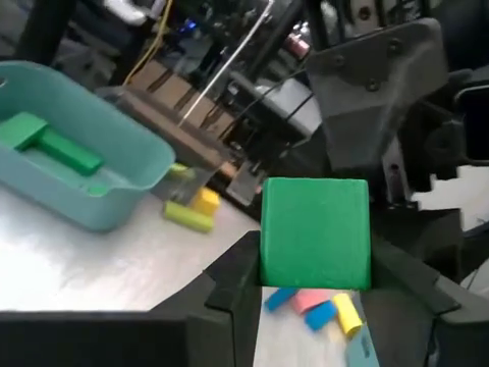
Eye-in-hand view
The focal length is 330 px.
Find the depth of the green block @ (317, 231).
Roughly 8.1 cm.

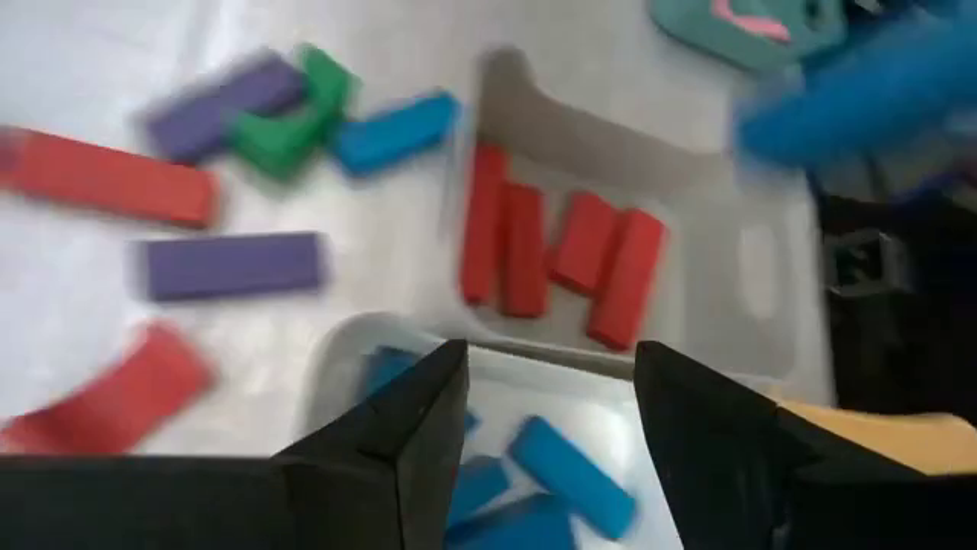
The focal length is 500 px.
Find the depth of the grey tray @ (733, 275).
Roughly 29.4 cm.

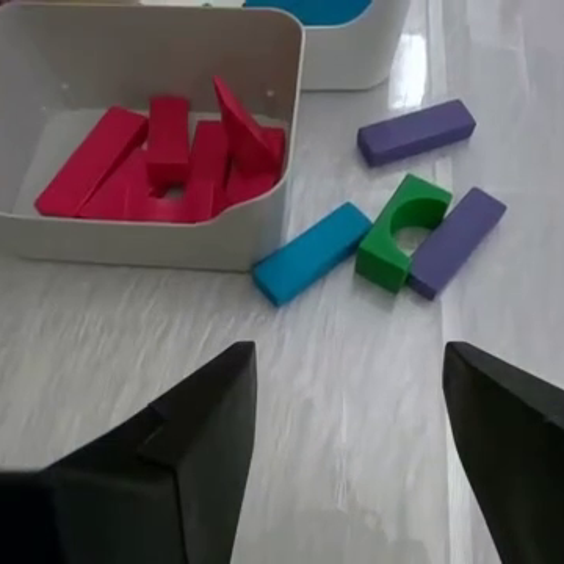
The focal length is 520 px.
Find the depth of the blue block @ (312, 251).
Roughly 29.8 cm.

